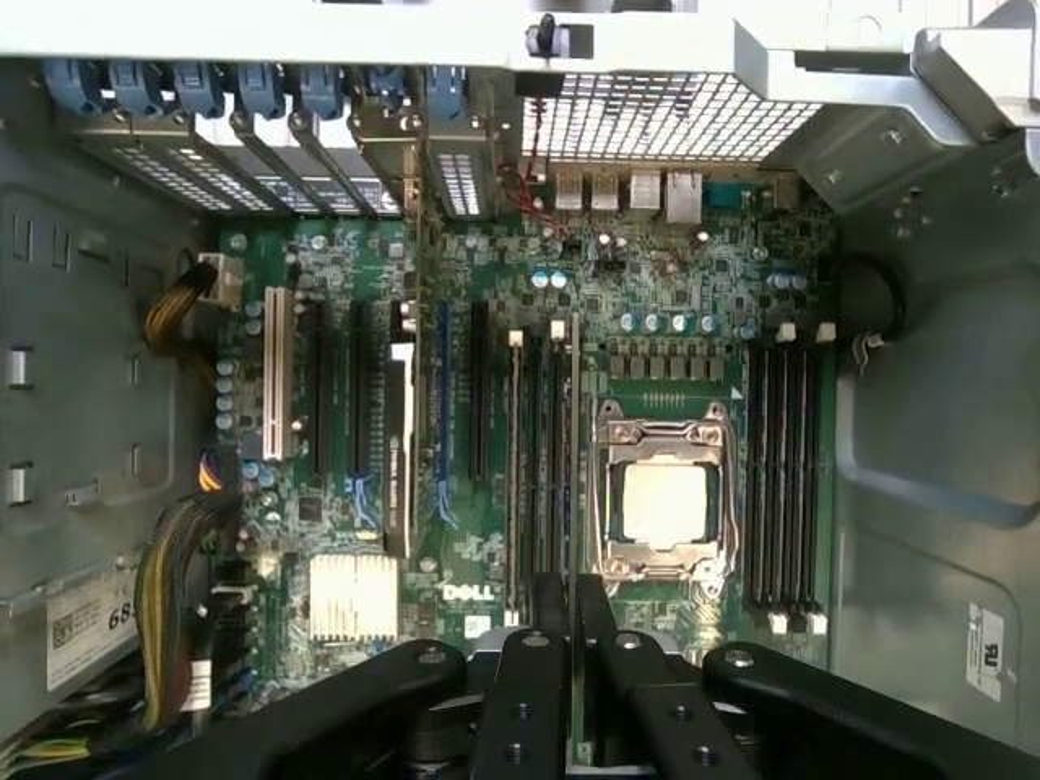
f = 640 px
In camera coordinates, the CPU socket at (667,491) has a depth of 0.327 m.
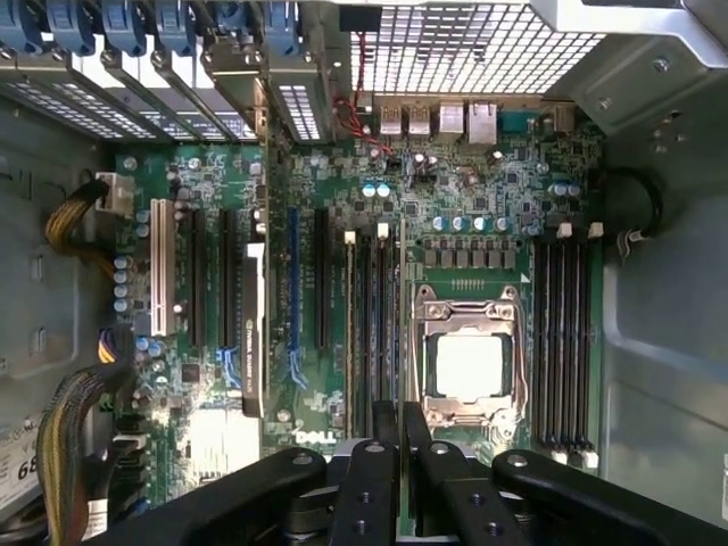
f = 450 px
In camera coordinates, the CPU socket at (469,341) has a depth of 0.291 m.
